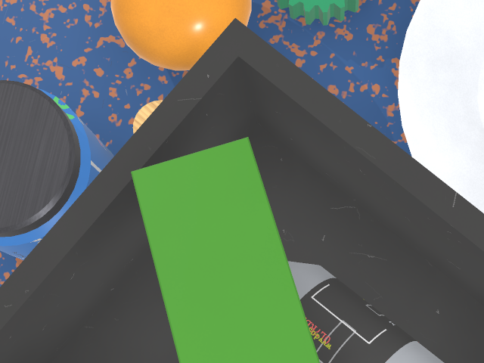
### How far from the camera would you say pixel <333, 293> is?
0.471 m.

### How far from the camera would you say pixel <296, 234> is?
0.558 m.

### How far from the camera would you say pixel <240, 136> is?
0.560 m.

### How far from the camera would you say pixel <438, 149> is?
0.547 m.

### How far from the camera would you say pixel <315, 235> is?
0.557 m.

### How far from the camera would you say pixel <135, 324> is?
0.556 m.

### Find the depth of pixel <276, 80>.
0.453 m.

